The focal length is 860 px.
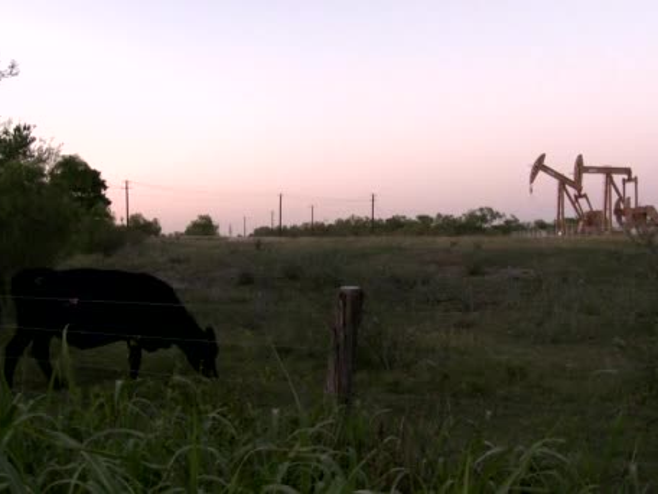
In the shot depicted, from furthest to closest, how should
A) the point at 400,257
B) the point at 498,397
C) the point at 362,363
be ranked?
1. the point at 400,257
2. the point at 362,363
3. the point at 498,397

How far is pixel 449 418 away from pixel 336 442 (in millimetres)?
523

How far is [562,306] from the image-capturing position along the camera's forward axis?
14728 millimetres

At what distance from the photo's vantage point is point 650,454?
6.46 m

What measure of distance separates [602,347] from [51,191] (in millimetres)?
10247

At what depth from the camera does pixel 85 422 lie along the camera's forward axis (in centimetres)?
399

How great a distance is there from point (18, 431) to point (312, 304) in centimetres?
992

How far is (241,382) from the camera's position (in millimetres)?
5052

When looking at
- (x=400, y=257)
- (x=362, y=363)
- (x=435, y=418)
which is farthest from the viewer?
(x=400, y=257)

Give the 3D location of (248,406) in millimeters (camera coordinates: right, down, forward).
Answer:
(-416, 828, 4442)

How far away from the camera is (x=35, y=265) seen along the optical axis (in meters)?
15.3

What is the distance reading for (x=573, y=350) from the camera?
38.6ft

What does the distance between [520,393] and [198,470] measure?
6063 mm

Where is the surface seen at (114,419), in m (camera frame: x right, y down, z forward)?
(-1.06, 0.86, 4.22)

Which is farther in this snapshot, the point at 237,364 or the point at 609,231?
the point at 609,231

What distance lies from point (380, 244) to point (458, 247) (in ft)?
9.72

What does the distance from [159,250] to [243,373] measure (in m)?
24.6

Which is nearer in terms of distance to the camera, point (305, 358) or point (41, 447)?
point (41, 447)

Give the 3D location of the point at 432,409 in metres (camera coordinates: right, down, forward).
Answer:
(0.80, 1.26, 6.71)

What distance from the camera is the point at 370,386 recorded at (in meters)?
9.11

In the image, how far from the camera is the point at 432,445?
3.82 metres

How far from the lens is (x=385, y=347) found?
997 cm

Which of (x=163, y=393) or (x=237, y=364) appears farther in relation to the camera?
(x=237, y=364)
